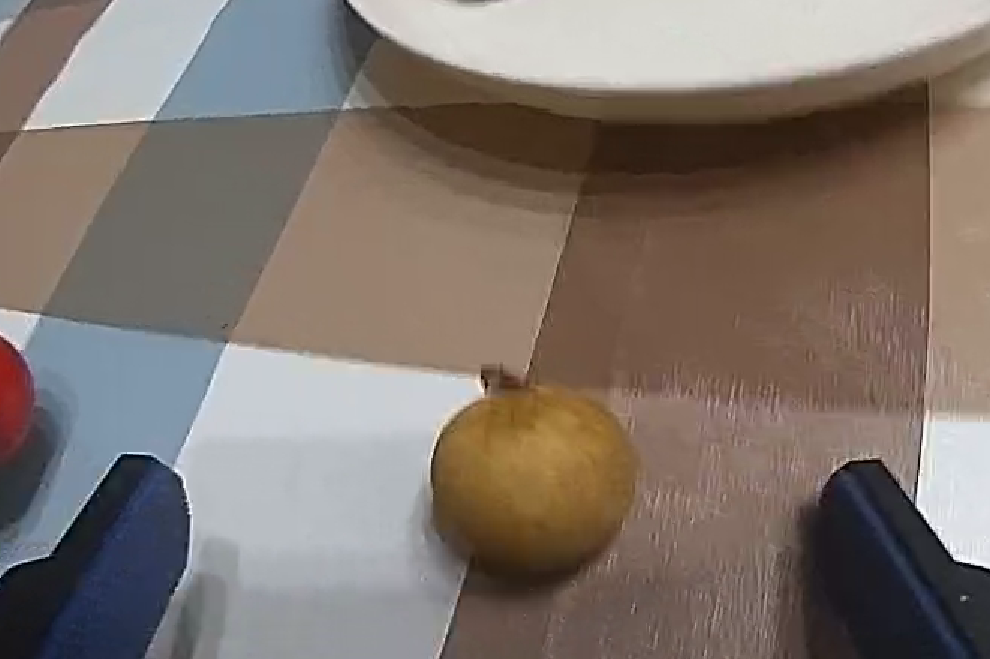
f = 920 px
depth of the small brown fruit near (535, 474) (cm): 12
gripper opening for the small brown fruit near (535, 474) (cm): 3
